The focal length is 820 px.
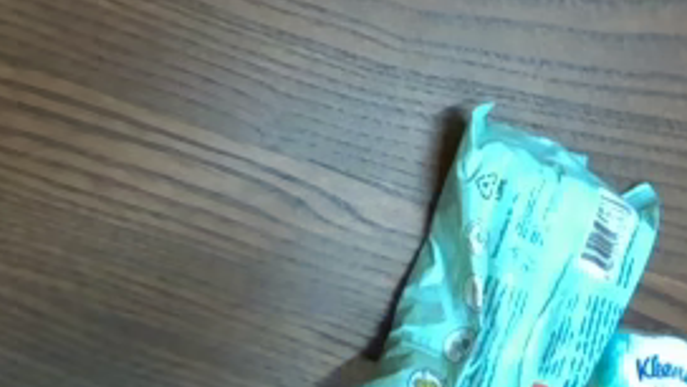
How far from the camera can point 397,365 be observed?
27.7 cm

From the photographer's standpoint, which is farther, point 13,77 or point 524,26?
point 524,26

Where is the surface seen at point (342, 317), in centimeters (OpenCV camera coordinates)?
(-0.1, 4.5, 29.6)

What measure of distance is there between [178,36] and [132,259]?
3.07 inches

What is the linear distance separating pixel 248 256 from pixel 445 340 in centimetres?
7.4

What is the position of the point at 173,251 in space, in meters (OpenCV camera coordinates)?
(-0.060, 0.020, 0.285)

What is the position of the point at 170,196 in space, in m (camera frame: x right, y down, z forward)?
(-0.061, 0.001, 0.284)

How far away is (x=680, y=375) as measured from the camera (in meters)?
0.290

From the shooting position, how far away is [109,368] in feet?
0.926

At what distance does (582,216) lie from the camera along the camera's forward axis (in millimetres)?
286

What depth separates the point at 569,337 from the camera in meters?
0.280

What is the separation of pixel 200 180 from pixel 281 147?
0.100 feet

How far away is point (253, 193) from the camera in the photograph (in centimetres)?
28.9

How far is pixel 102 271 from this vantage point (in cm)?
28.1

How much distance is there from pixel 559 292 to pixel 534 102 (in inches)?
2.75

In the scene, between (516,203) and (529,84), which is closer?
(516,203)

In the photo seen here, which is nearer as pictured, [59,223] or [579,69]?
[59,223]

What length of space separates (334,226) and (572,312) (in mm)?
86

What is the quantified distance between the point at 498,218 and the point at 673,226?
0.081m

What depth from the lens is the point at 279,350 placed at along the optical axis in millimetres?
293

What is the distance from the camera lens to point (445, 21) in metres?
0.299
